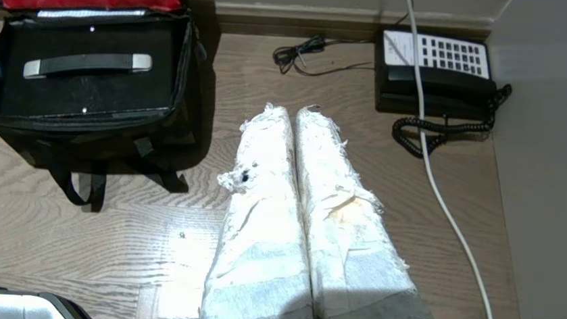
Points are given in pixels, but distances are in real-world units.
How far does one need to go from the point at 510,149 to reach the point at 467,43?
0.227 meters

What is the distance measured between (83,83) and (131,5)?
15.2cm

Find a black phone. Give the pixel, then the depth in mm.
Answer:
(438,73), 791 mm

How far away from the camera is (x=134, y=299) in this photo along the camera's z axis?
0.693 metres

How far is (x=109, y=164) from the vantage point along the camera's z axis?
0.754 m

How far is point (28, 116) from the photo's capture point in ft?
2.048

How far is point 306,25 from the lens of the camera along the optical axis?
0.853 metres

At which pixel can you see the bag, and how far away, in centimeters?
[23, 133], 62.0 centimeters

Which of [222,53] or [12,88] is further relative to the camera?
[222,53]

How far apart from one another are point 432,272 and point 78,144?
0.608 meters

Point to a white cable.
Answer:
(447, 211)

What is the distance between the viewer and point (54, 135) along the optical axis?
0.623 meters

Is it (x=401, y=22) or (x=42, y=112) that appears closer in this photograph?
(x=42, y=112)

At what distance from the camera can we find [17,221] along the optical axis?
0.718m

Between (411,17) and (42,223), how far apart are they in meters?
0.737

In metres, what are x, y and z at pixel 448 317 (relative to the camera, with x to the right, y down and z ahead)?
(0.264, 0.254, 0.727)

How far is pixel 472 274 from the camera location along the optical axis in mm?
751

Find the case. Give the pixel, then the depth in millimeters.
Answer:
[86,83], 654 millimeters

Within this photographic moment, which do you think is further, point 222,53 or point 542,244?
point 222,53

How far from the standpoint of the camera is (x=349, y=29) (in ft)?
2.822

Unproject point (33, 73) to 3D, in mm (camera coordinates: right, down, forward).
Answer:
(-389, -134, 649)
